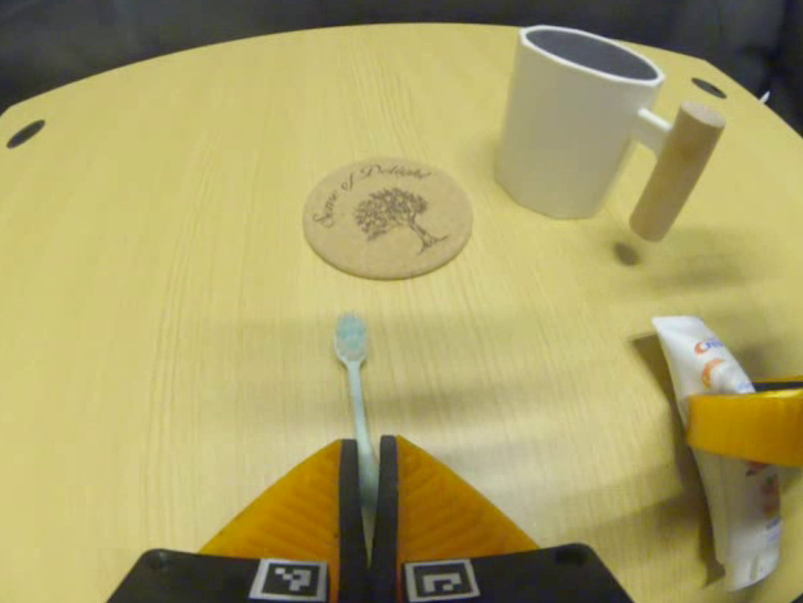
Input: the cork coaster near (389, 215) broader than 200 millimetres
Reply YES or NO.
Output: NO.
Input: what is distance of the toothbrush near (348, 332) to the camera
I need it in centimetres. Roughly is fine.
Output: 19
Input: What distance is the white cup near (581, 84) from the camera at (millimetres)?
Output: 162
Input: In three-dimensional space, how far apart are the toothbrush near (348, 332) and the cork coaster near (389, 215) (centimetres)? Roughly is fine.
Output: 9
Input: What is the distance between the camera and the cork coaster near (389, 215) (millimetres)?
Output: 236
